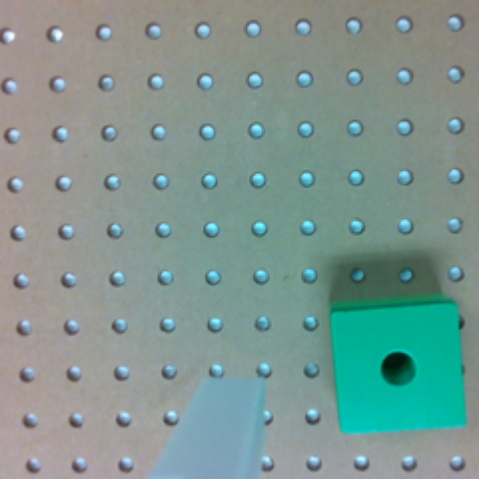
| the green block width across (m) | 0.06 |
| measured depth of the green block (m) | 0.29 |
